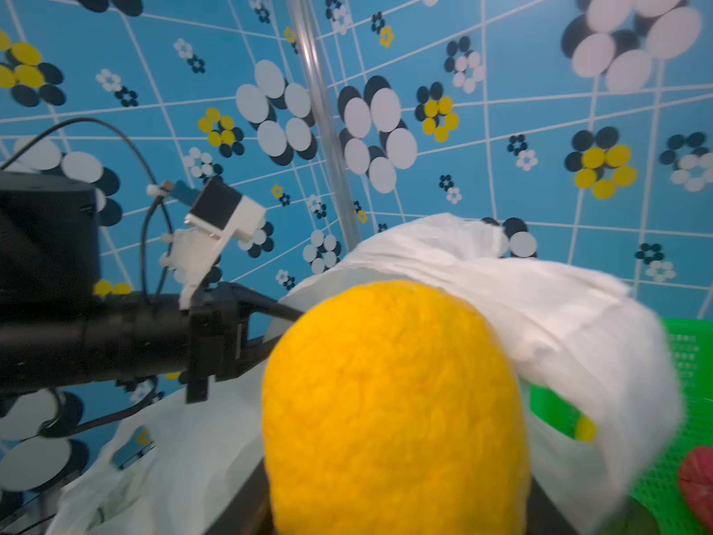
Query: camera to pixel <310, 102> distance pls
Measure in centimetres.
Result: In this image, the depth of pixel <310, 102> is roughly 81.9cm.
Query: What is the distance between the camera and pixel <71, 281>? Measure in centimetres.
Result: The distance from the camera to pixel <71, 281> is 19.5cm.
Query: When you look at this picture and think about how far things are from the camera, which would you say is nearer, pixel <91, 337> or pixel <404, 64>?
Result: Between pixel <91, 337> and pixel <404, 64>, the one that comes first in depth is pixel <91, 337>.
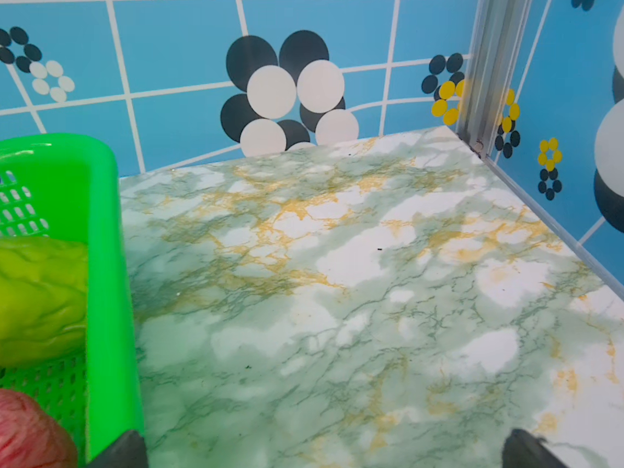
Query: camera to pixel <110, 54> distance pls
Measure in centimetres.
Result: In this image, the depth of pixel <110, 54> is roughly 36.8cm.
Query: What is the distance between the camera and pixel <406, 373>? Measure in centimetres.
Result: The distance from the camera to pixel <406, 373> is 21.9cm.
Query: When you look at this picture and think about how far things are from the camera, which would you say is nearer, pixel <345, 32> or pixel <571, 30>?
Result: Between pixel <345, 32> and pixel <571, 30>, the one that comes first in depth is pixel <571, 30>.
